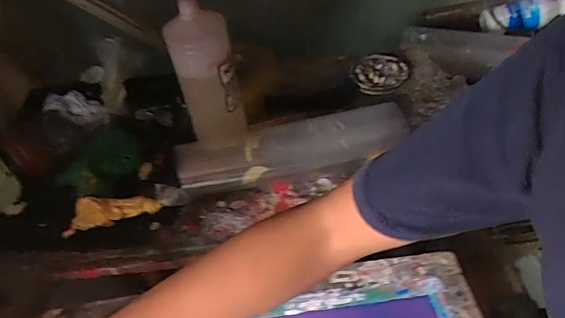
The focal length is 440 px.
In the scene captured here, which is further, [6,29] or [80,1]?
[6,29]

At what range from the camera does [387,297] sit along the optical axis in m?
0.48

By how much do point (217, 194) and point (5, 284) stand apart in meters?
0.30

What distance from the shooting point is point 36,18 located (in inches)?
29.92

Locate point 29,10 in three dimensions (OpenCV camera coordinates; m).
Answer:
(-0.431, -0.254, 0.745)

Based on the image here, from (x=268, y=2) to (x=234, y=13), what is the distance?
0.12 meters

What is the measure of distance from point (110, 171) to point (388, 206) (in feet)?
1.48

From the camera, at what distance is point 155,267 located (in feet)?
1.89

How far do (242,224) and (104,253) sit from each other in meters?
0.18

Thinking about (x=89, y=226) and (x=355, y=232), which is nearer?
(x=355, y=232)

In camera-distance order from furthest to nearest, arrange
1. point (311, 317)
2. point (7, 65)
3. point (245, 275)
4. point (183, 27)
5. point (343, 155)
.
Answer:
point (7, 65) → point (343, 155) → point (183, 27) → point (311, 317) → point (245, 275)

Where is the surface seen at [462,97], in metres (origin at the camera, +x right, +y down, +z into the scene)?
(0.123, -0.042, 0.302)

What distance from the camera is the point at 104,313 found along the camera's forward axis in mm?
473

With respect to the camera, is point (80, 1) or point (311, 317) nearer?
point (311, 317)

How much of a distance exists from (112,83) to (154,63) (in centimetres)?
8.7

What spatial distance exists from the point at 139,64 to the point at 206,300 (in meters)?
0.54

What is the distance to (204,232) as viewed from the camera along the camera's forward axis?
578 millimetres

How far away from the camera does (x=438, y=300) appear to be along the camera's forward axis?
1.491 ft

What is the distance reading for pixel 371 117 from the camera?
0.61 m

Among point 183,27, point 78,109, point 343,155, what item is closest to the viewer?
point 183,27

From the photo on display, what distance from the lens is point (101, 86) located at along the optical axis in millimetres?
803

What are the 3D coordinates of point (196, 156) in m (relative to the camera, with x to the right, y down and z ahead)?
(-0.120, -0.004, 0.608)

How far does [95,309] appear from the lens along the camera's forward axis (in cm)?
47.6
